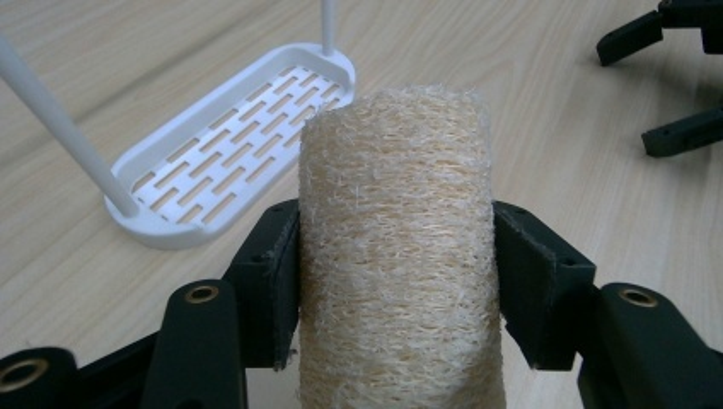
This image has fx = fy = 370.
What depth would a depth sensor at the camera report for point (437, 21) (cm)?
31.2
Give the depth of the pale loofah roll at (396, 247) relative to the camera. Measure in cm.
6.5
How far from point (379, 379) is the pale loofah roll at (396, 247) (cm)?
2.2
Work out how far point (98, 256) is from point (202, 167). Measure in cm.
6.7
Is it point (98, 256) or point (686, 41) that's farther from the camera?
point (686, 41)
